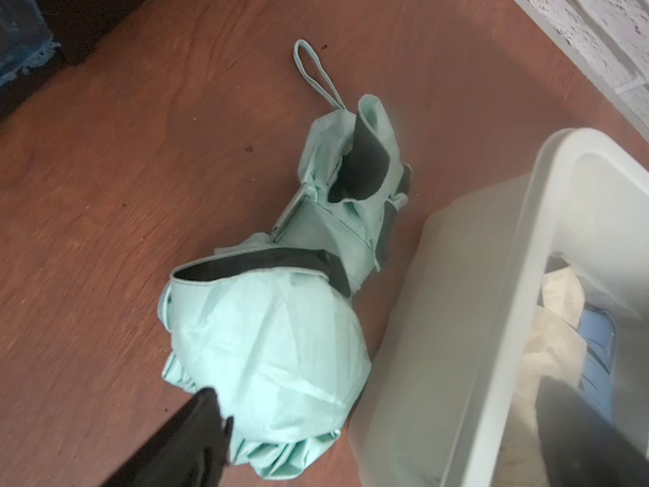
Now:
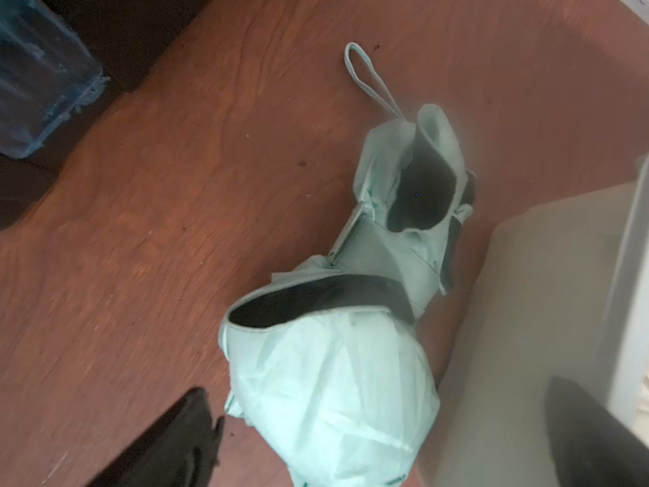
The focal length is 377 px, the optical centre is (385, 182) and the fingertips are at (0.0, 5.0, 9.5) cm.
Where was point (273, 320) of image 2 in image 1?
[217, 275]
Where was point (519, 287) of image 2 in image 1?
[444, 264]
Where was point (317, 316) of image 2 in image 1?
[259, 273]
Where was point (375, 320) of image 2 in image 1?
[313, 282]
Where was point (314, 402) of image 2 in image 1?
[253, 357]
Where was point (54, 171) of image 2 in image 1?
out of view
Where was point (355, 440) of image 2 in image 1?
[291, 394]
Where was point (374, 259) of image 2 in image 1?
[315, 236]
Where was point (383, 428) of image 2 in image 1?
[318, 383]
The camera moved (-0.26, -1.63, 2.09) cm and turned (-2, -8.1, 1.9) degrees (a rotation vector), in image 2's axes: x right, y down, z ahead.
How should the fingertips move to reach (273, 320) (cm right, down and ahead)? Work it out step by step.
In image 1: (217, 275)
Lens distortion: small
Without the rotation = (217, 275) rotated by (2, 8.1, -1.9) degrees = (281, 261)
Disparity in y = 261 - 320 = -59 px
Pixels from centre = 261 - 182 = 79 px
Depth = (focal length × move down - pixels from centre × move ahead) / disparity = (377 × (-1.63) - 79 × 2.09) / (-59) = (-614.51 - 165.11) / (-59) = -779.62 / (-59) = 13.2 cm
Right of the camera ≈ -3.9 cm
Down from the camera ≈ 4.5 cm
Offset = (right, down, depth) - fingertips = (-3.9, 4.5, 13.2) - (0.0, 5.0, 9.5) = (-3.9, -0.5, 3.7) cm
Between the fingers? no
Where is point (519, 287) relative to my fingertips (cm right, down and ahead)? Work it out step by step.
In image 1: (444, 264)
Lens distortion: small
Without the rotation = (444, 264) rotated by (2, 8.1, -1.9) degrees = (502, 250)
Disparity in y = 250 - 287 = -37 px
Pixels from centre = 250 - 182 = 68 px
Depth = (focal length × move down - pixels from centre × move ahead) / disparity = (377 × (-1.63) - 68 × 2.09) / (-37) = (-614.51 - 142.12) / (-37) = -756.63 / (-37) = 20.4 cm
Right of the camera ≈ 7.3 cm
Down from the camera ≈ 5.3 cm
Offset = (right, down, depth) - fingertips = (7.3, 5.3, 20.4) - (0.0, 5.0, 9.5) = (7.3, 0.3, 10.9) cm
Between the fingers? no
